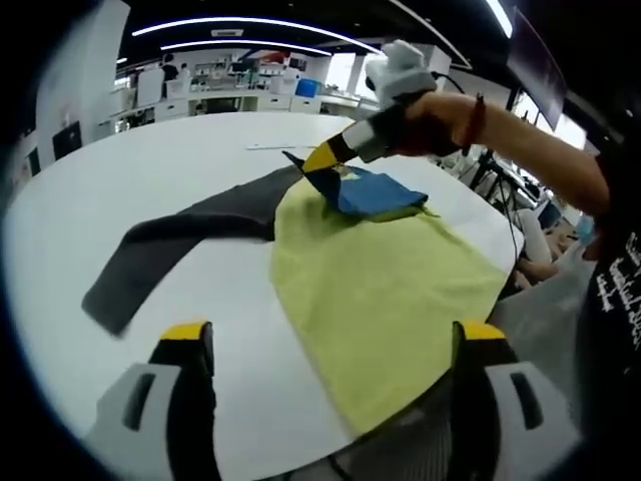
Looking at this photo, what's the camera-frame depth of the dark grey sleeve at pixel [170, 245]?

roughly 207 millimeters

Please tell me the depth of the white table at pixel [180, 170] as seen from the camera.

roughly 346 millimeters

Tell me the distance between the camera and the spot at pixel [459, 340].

roughly 83 millimeters

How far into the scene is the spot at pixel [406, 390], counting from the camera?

roughly 144 millimeters

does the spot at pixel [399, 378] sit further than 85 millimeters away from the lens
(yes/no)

yes

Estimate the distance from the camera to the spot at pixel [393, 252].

roughly 289 millimeters

